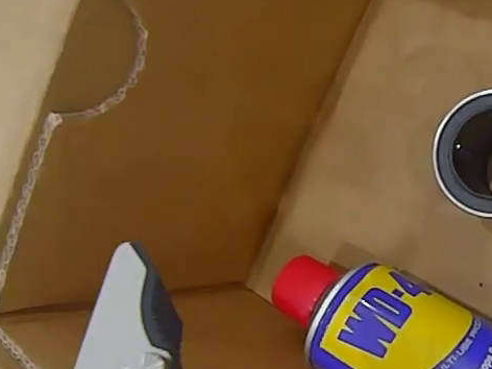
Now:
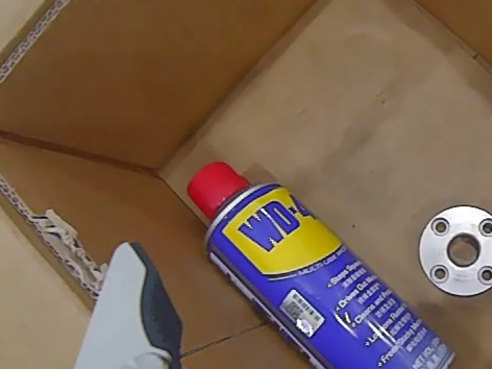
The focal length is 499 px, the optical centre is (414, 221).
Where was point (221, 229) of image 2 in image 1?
[319, 343]
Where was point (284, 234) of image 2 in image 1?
[395, 329]
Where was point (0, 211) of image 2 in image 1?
out of view
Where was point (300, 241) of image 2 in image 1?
[420, 332]
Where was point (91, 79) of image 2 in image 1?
[126, 214]
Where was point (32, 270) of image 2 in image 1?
out of view
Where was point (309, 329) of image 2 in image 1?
out of view
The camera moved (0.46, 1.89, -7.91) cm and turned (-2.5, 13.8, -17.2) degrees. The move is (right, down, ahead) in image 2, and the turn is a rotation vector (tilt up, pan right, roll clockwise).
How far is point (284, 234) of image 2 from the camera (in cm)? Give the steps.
Same point in image 1: (395, 329)
Lens distortion: small
Without the rotation = (395, 329) rotated by (2.5, -13.8, 17.2) degrees = (244, 282)
Disparity in y = 282 - 234 = 48 px
Pixels from centre = 282 - 221 = 61 px
Depth = (focal length · move down - pixels from centre · move ahead) / disparity = (499 · 1.89 - 61 · (-7.91)) / 48 = (943.11 - (-482.51)) / 48 = 1425.62 / 48 = 29.7 cm
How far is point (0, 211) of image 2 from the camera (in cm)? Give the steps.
Same point in image 1: out of view, so can't triangulate
Depth by eye ≈ 20.7 cm
